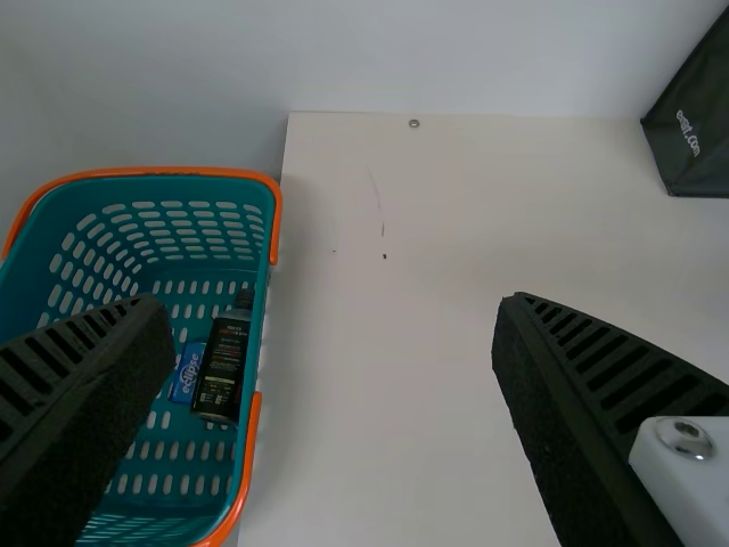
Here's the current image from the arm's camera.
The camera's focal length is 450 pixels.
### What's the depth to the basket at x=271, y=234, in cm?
I'd estimate 44.2 centimetres.

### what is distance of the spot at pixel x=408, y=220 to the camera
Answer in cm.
About 52.7 centimetres from the camera.

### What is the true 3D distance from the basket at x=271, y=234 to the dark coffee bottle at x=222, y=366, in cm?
18.2 centimetres or so.

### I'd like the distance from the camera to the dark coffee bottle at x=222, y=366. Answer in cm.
51.7 centimetres, roughly.

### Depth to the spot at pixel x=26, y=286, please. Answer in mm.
That's 442 millimetres.

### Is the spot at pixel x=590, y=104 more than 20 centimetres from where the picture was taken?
Yes.

